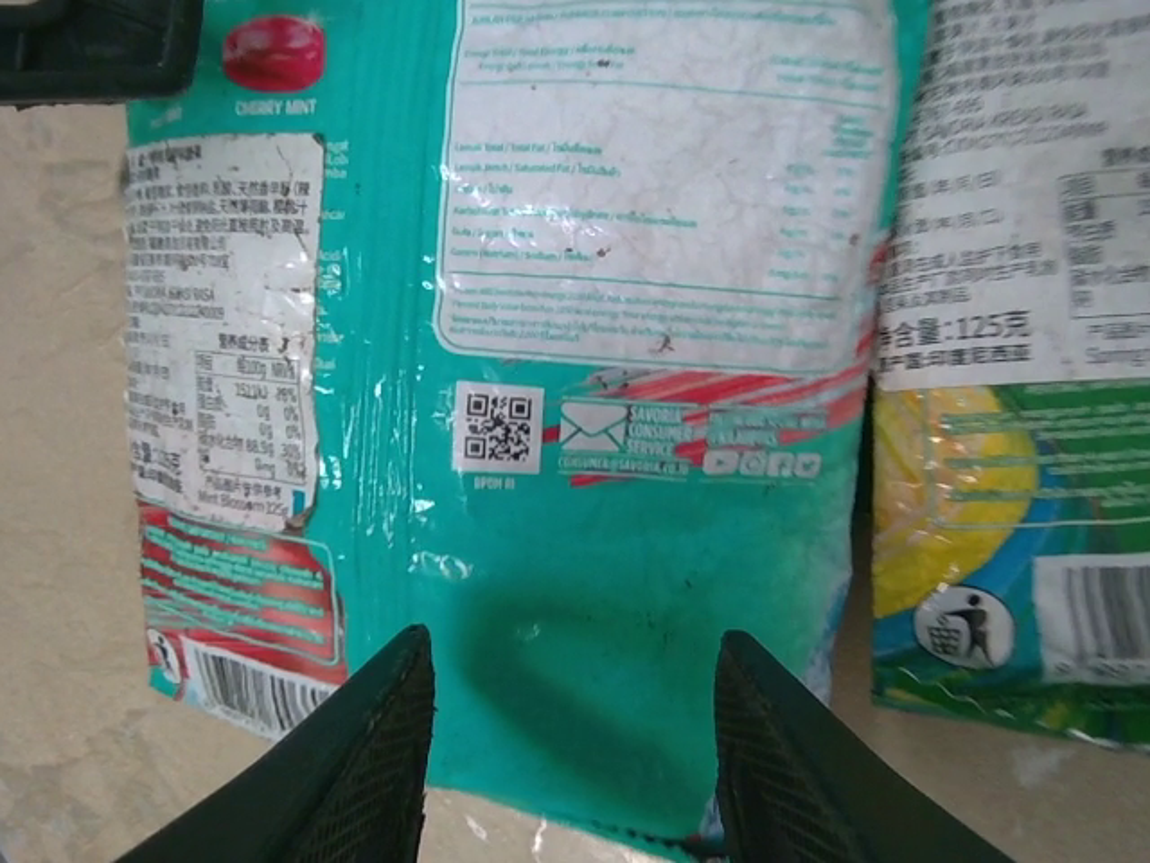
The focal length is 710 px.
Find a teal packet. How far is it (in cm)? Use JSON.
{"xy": [500, 292], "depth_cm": 9.3}
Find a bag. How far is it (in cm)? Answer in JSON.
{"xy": [1012, 459], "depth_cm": 9.3}
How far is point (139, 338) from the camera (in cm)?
11.3
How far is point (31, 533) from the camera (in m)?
0.181
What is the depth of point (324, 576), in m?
0.107
